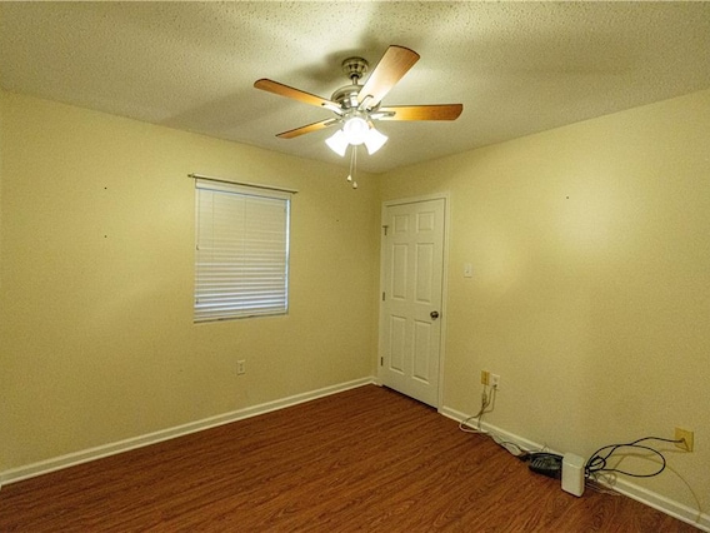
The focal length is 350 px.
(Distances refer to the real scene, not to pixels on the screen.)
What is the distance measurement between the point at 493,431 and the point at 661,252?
5.79 ft

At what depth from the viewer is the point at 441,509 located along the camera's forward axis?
2.01m

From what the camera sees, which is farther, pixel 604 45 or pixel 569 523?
pixel 569 523

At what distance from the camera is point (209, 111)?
91.6 inches

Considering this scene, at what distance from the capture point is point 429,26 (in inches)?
58.1

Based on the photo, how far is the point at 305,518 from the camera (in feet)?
6.17

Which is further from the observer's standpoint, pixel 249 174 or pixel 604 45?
pixel 249 174

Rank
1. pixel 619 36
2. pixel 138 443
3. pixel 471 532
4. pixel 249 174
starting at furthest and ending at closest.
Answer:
pixel 249 174
pixel 138 443
pixel 471 532
pixel 619 36

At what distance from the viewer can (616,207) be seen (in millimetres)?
2309

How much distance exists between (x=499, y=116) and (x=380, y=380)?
2.87m

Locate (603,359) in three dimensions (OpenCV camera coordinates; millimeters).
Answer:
(1618, 612, 2351)

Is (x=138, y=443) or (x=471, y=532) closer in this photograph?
(x=471, y=532)

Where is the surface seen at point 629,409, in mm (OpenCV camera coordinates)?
(1698, 891, 2237)

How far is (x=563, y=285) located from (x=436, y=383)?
145 cm

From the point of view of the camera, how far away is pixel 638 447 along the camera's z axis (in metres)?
2.20

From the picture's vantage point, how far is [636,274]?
222 cm

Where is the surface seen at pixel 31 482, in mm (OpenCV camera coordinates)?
(-1992, 1327, 2042)

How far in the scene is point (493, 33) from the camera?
151 cm

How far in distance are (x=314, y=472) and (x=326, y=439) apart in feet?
1.41

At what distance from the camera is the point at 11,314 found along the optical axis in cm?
203

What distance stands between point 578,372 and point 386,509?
158 centimetres

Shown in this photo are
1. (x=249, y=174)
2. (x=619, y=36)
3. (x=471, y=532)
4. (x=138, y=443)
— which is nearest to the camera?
(x=619, y=36)

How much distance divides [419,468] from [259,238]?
2208 mm
